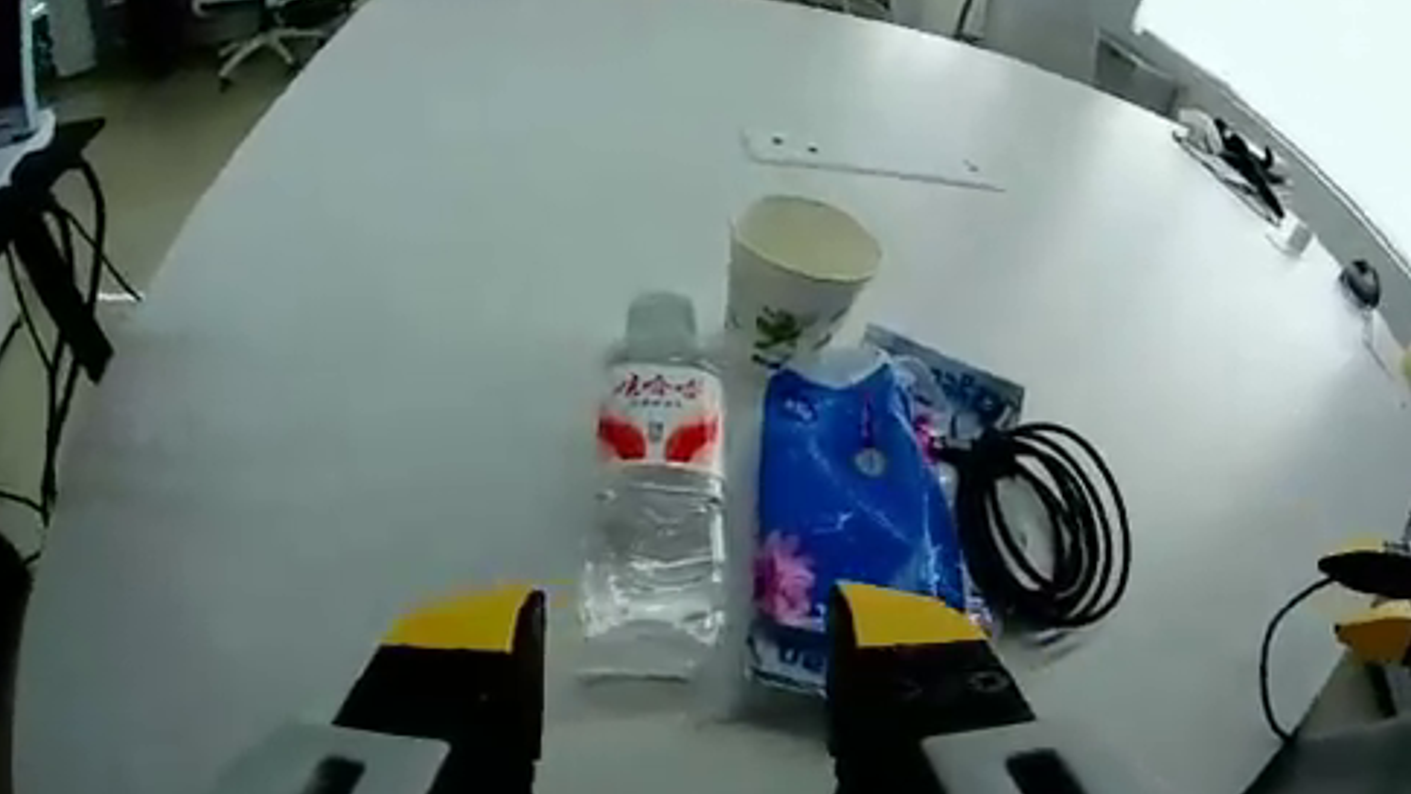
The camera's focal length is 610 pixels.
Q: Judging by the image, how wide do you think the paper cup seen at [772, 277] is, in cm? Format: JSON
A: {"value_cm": 6.2}
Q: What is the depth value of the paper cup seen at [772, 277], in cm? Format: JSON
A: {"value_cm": 26.9}
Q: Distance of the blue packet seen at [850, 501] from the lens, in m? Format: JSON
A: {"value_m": 0.236}
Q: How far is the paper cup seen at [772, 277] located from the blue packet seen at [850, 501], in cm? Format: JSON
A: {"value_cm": 10.3}
